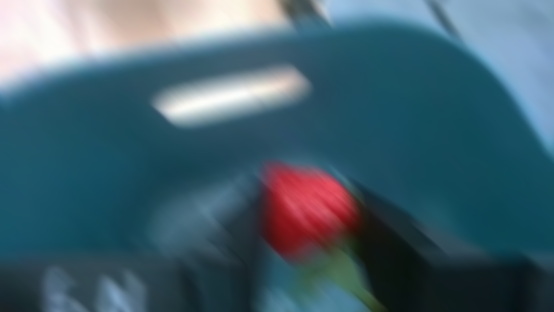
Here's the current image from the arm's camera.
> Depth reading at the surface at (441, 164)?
About 13.4 cm
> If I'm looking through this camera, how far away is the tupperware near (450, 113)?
About 12.1 cm
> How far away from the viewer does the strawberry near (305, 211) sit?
About 8.7 cm
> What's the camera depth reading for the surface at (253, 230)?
About 7.6 cm
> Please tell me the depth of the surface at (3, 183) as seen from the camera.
About 7.9 cm
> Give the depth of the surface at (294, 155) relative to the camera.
About 19.4 cm
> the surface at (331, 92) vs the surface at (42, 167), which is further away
The surface at (331, 92)
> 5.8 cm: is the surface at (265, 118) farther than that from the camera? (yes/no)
Yes
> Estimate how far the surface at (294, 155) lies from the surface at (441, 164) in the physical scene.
About 9.0 cm
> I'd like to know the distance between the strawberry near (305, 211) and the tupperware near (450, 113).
About 8.3 cm
